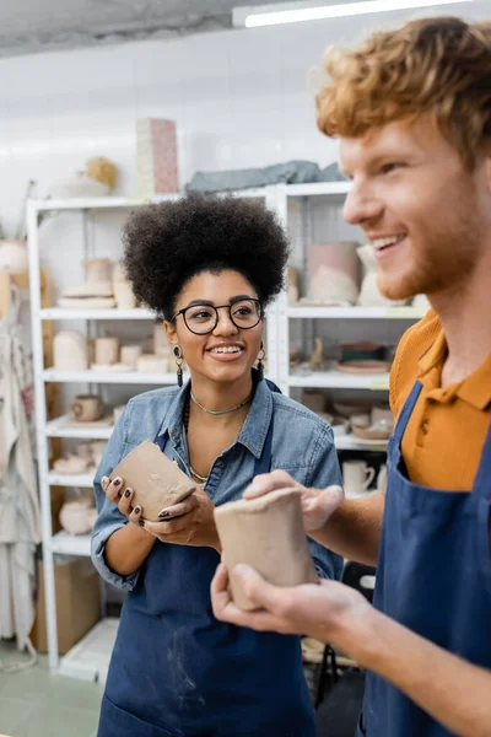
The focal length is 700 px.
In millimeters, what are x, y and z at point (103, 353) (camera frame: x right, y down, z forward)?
(-705, -76, 3479)

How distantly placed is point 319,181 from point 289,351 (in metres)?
0.77

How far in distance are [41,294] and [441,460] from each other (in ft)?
10.3

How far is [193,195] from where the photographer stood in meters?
1.81

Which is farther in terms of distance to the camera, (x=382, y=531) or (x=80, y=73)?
(x=80, y=73)

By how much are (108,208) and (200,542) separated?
280 cm

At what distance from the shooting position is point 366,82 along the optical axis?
820 mm

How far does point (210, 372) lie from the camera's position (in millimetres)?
1515

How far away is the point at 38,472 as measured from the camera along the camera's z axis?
12.4 ft

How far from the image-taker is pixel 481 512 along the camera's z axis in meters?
0.81

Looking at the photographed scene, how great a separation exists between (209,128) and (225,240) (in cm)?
223

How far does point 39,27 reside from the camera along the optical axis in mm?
3674

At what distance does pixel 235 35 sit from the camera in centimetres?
354

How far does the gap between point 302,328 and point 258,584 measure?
9.31ft

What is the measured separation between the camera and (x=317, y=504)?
3.39 feet

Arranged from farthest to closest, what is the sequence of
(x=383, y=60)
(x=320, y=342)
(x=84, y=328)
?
(x=84, y=328), (x=320, y=342), (x=383, y=60)

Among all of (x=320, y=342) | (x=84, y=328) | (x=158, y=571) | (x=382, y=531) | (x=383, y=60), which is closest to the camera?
(x=383, y=60)

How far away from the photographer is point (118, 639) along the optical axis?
1589 mm

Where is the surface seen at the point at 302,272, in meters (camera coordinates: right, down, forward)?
(0.29, -0.49, 3.56)

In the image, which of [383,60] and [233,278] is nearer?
[383,60]

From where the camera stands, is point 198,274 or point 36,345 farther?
point 36,345

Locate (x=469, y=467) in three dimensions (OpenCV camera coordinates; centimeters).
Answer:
(28, 12, 88)

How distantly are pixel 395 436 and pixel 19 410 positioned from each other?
2.78 meters
